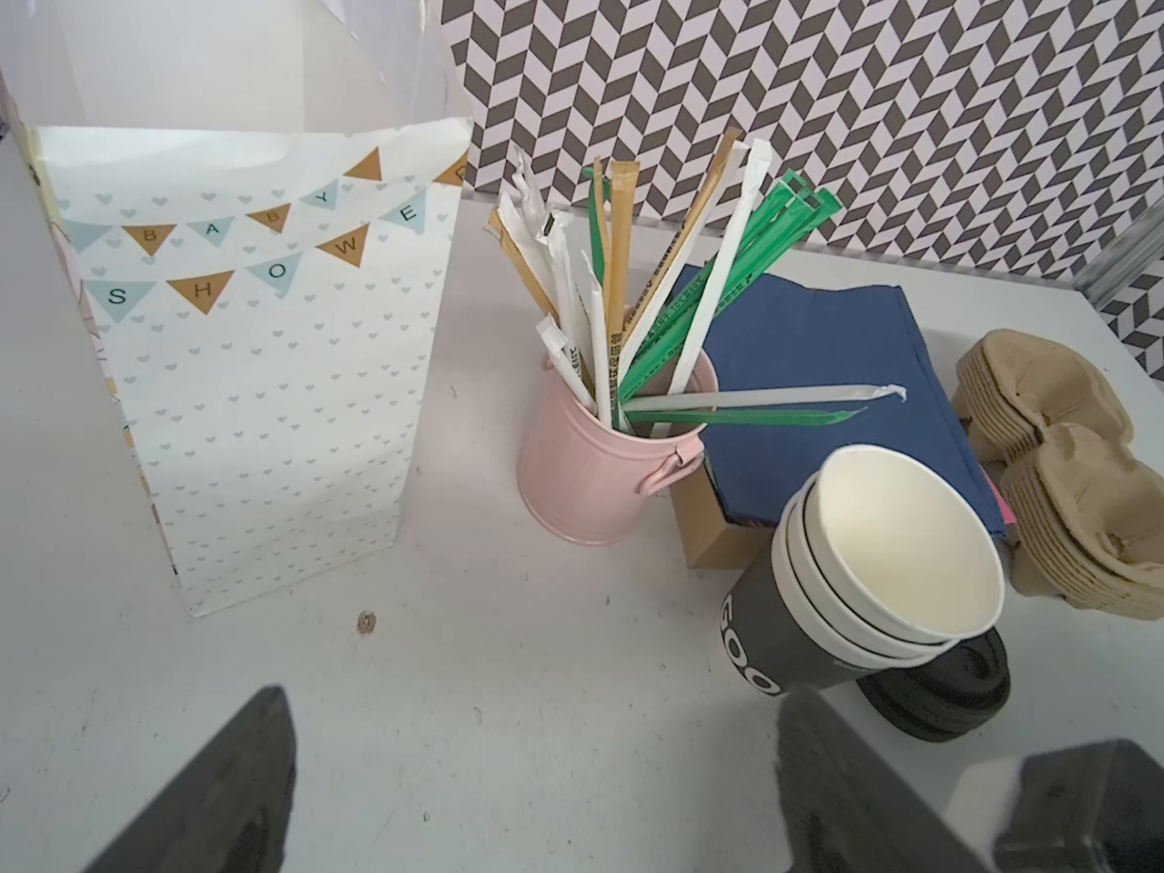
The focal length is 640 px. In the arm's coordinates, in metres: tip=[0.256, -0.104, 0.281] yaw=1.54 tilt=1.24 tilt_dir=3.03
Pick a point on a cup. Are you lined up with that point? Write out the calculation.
Cup: pixel (589, 473)
Spot straight below the gripper: below the image
Offset right in the image ≈ 0.091 m
Offset up in the image ≈ 0.171 m
Image right, in the arm's axes = (cos(yaw), sin(yaw)) = (cos(1.54), sin(1.54)) = (0.031, 1.000)
Image up, in the arm's axes = (-sin(yaw), cos(yaw)) = (-1.000, 0.031)
Move = offset right * image right + offset up * image up = 0.091 * (0.031, 1.000) + 0.171 * (-1.000, 0.031) = (-0.168, 0.096) m
Goal = tip + move = (0.256, -0.104) + (-0.168, 0.096) = (0.088, -0.008) m
Length of the move = sqrt((-0.168)^2 + 0.096^2) = 0.193 m
Lined up (within 0.02 m)? 0.193 >= 0.02, so no
